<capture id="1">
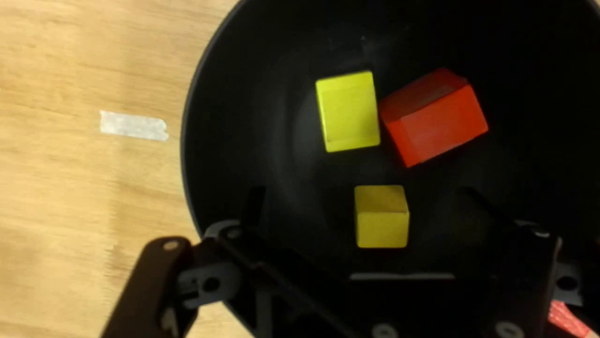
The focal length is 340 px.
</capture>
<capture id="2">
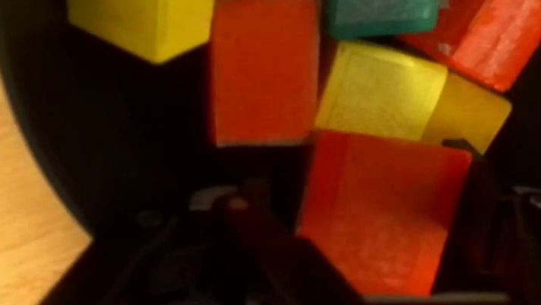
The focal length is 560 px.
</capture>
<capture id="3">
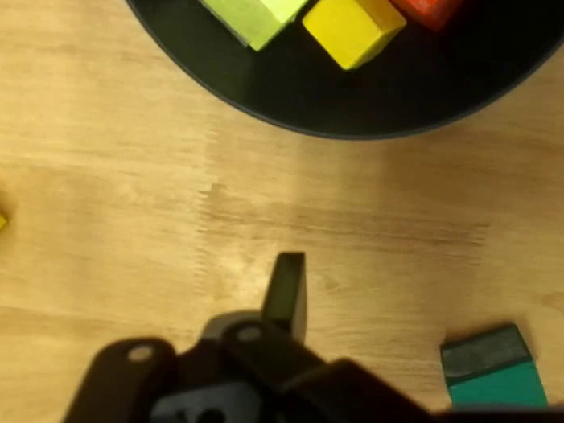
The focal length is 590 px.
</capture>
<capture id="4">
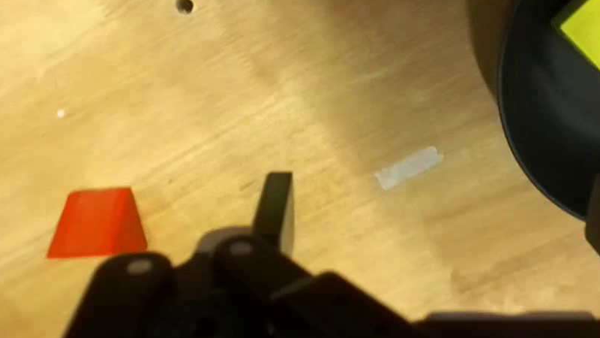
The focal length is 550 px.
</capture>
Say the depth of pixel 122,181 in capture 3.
Looks like 0.288m.
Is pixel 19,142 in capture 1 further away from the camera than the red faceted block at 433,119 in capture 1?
yes
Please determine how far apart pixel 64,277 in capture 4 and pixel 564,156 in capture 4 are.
~0.327m
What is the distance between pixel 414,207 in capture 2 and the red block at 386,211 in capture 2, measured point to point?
Close to 0.008m.
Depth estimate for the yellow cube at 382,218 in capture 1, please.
I'd estimate 0.180m.
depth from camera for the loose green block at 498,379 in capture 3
It's about 0.245m away.
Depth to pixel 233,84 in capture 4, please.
About 0.316m from the camera.
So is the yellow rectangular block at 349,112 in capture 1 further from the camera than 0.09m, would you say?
yes
